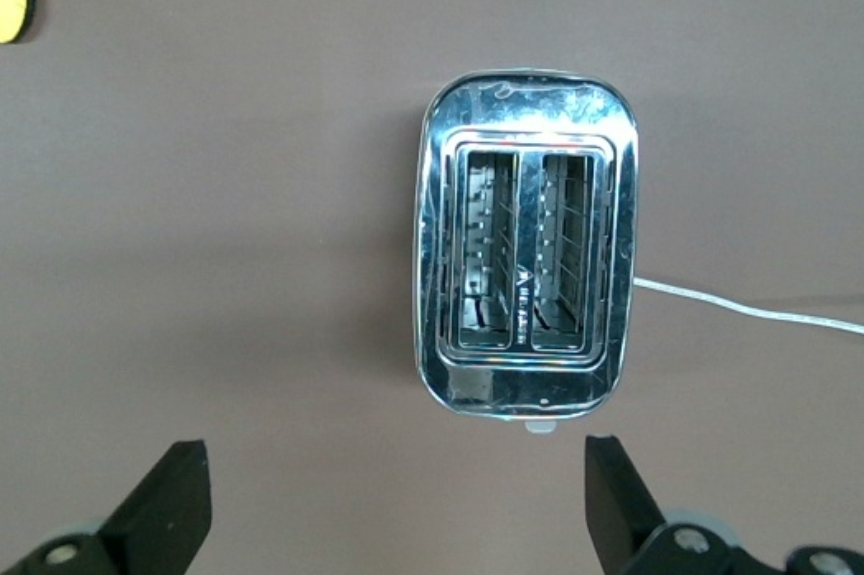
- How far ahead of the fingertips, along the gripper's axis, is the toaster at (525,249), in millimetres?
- 300 millimetres
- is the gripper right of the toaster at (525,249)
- Nope
